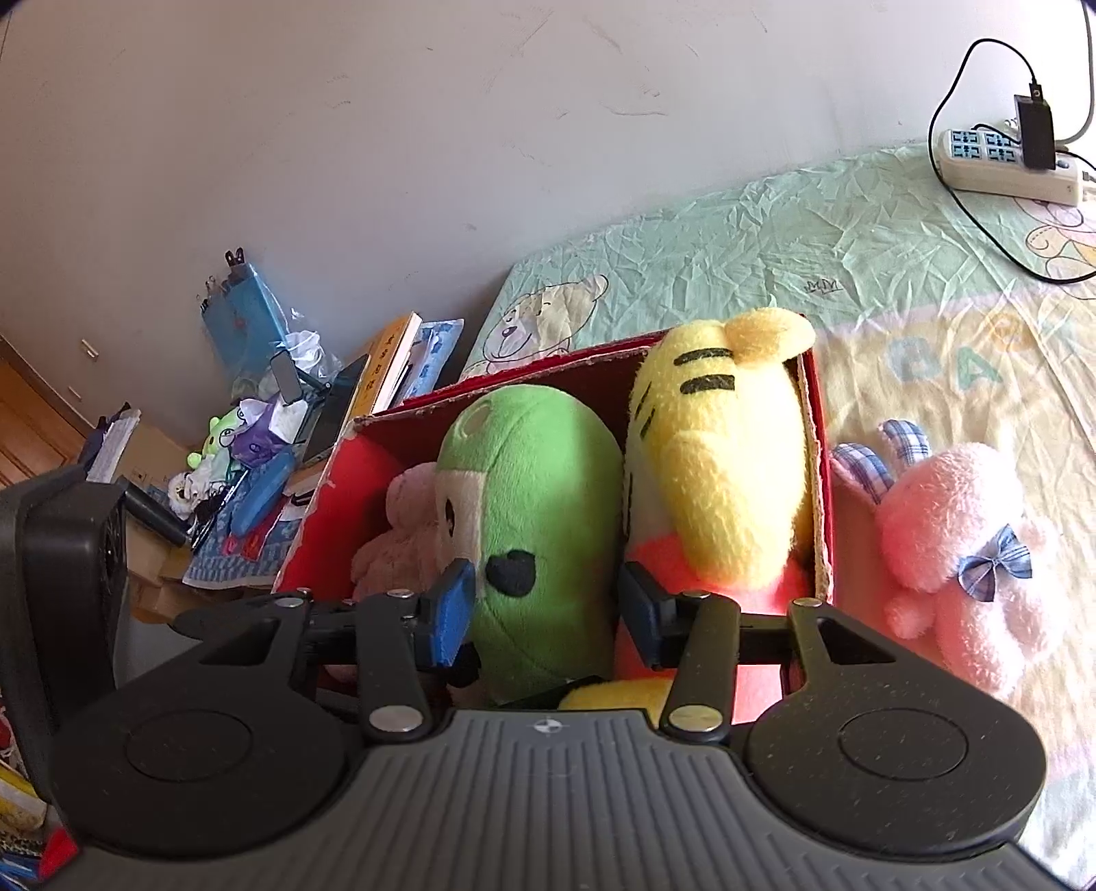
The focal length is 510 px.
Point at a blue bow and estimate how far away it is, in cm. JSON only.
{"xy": [979, 567], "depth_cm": 15.8}
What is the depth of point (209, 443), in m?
0.893
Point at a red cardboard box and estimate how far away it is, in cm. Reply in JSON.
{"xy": [385, 443], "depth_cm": 34.9}
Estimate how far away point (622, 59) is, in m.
0.440
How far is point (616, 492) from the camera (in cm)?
18.0
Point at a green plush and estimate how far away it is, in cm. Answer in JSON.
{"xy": [527, 462], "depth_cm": 17.0}
